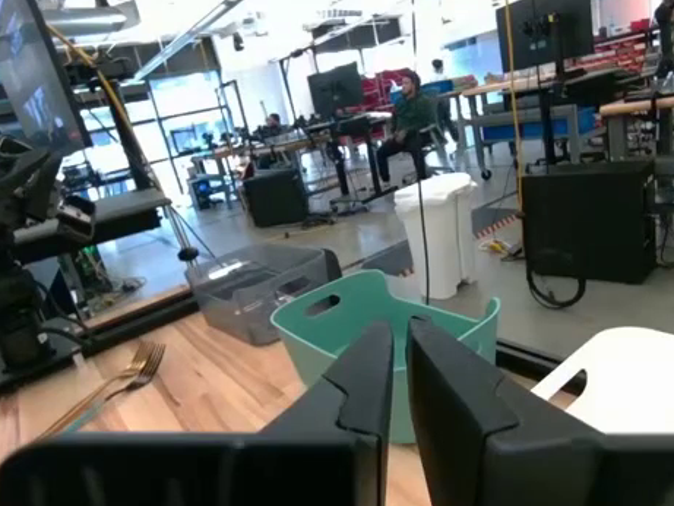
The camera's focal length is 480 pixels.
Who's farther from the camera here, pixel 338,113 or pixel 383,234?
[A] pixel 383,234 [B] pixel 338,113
[B] pixel 338,113
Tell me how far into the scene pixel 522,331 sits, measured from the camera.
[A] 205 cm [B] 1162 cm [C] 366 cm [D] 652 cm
[A] 205 cm
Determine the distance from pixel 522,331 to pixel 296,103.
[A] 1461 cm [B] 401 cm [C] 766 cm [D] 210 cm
[B] 401 cm
